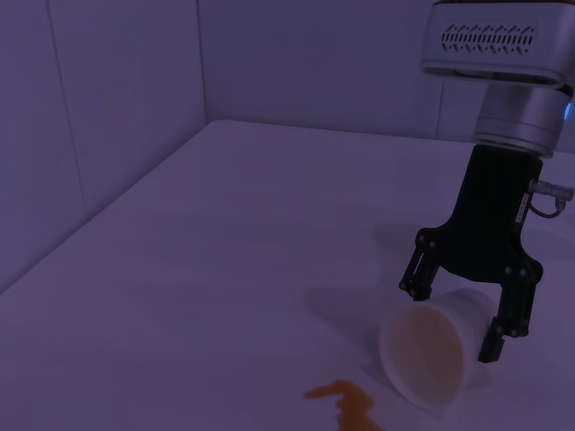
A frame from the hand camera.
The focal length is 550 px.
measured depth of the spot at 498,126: 37.6 centimeters.
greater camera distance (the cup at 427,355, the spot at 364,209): The spot at 364,209.
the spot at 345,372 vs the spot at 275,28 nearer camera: The spot at 345,372.
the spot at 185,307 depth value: 49.2 centimeters.
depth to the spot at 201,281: 52.7 centimeters.
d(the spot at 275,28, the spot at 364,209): 35.2 centimeters.
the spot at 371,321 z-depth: 48.2 centimeters.
